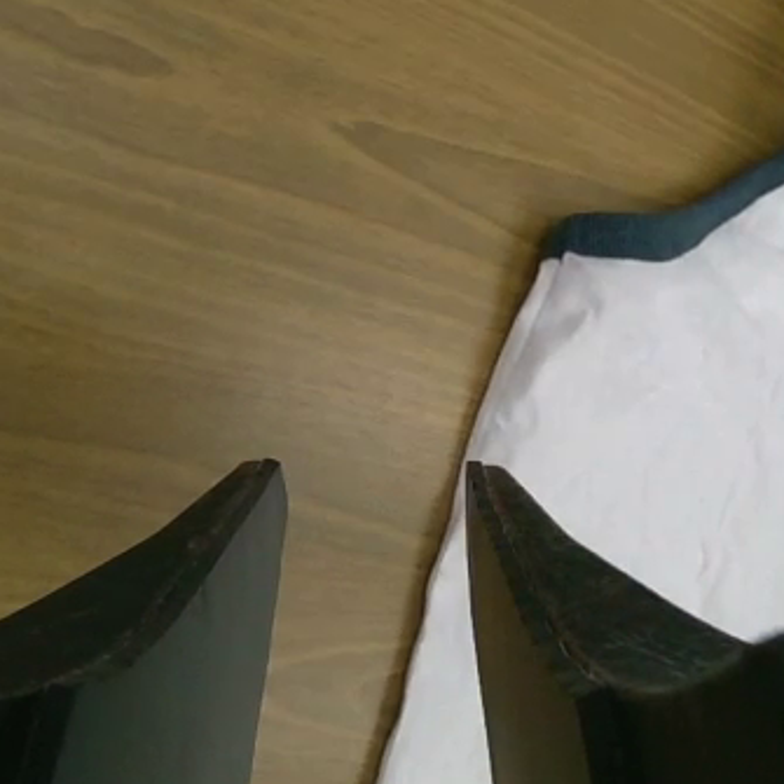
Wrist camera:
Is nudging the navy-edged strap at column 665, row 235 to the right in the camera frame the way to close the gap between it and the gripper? no
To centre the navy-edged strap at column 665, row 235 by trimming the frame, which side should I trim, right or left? left
